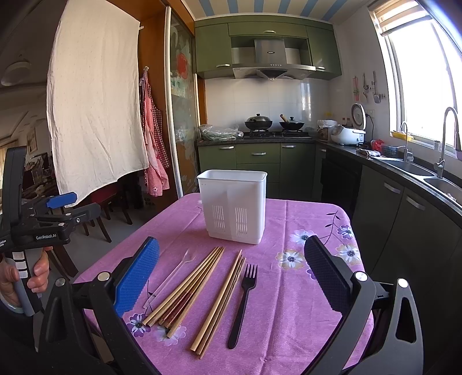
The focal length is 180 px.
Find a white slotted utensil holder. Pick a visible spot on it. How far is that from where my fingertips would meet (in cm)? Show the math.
Where the fingertips would meet: pixel (231, 239), depth ≈ 12.9 cm
White slotted utensil holder: pixel (235, 209), depth ≈ 37.4 cm
Ahead = object depth − fingertip depth = 37.4 − 12.9 = 24.5 cm
Right of the fingertips ≈ 1.2 cm
Down from the fingertips ≈ 0.4 cm
Straight-line distance = √(ahead² + right² + down²) = √(24.5² + 1.2² + 0.4²) = 24.5 cm
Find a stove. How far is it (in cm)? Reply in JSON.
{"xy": [271, 136], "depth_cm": 188.9}
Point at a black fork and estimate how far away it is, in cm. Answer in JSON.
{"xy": [242, 300], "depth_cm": 25.6}
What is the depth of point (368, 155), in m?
0.89
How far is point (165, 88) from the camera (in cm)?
112.3
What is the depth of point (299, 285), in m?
0.27
